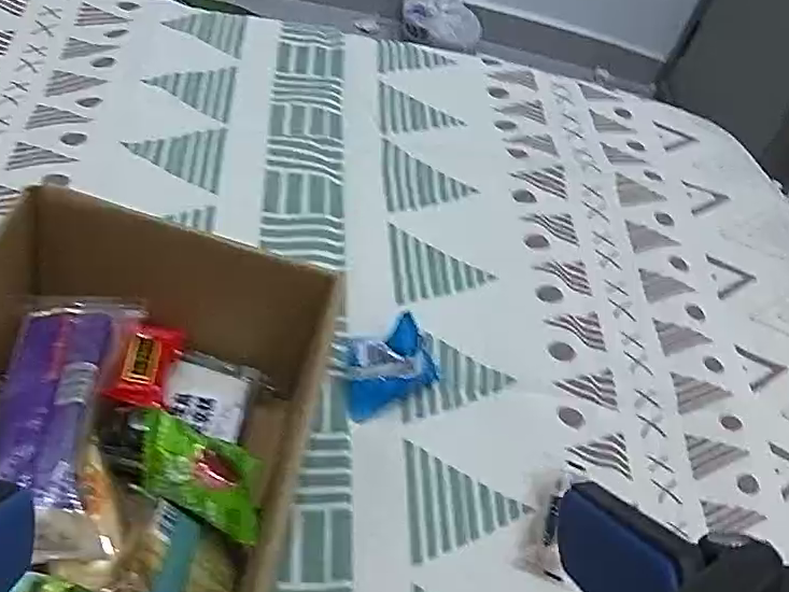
Is the width of the blue packet shorter than 20 mm? (yes/no) no
Relative to the cardboard box at (279, 355), how far left/right, up/down and forward/back is the blue packet at (385, 364), using the camera's directions? 55 mm right, 7 mm down, 28 mm forward
